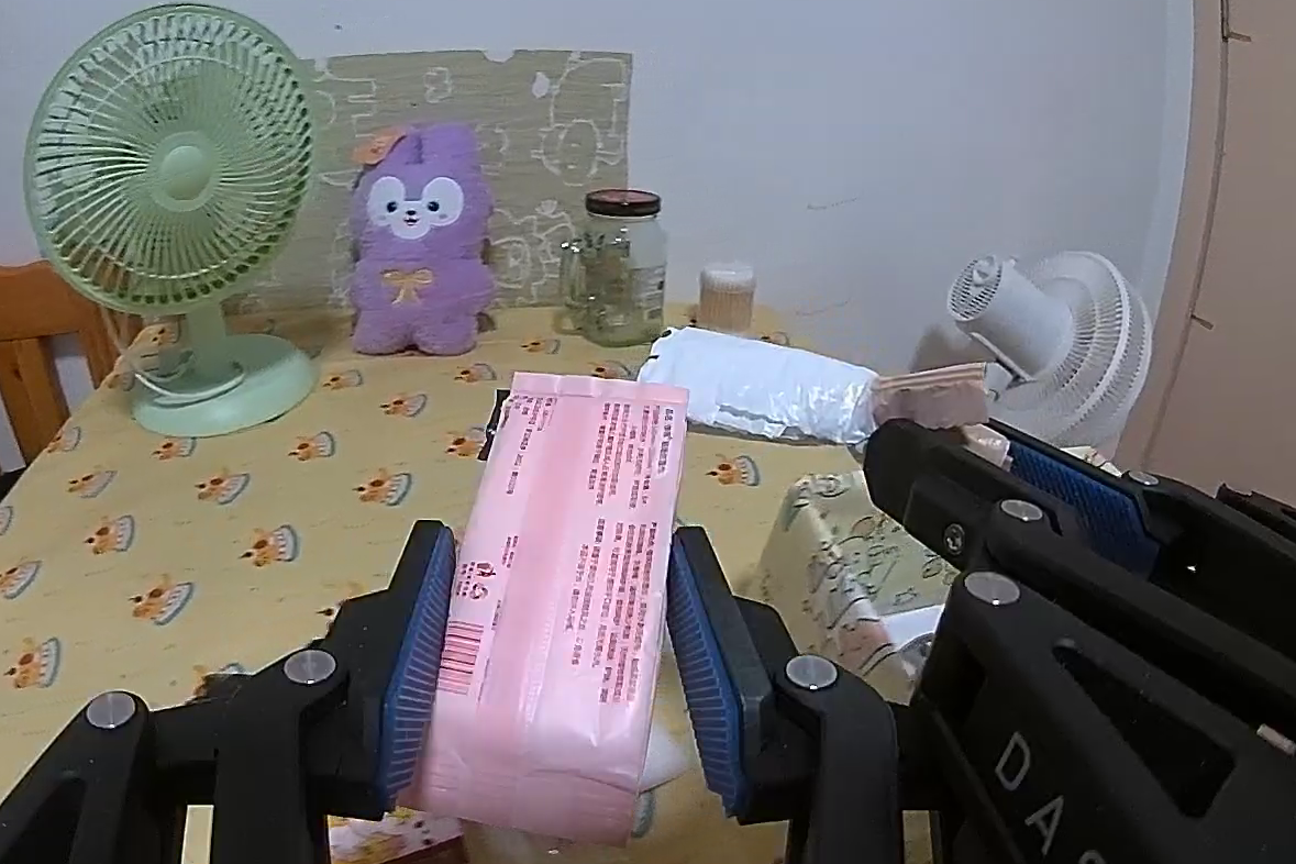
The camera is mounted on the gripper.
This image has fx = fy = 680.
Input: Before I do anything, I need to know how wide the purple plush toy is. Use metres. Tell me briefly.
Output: The purple plush toy measures 0.120 metres across.
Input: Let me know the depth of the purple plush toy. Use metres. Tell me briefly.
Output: The estimated depth of the purple plush toy from the camera is 0.598 metres.
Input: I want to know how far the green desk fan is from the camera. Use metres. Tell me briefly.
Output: The depth of the green desk fan is 0.361 metres.
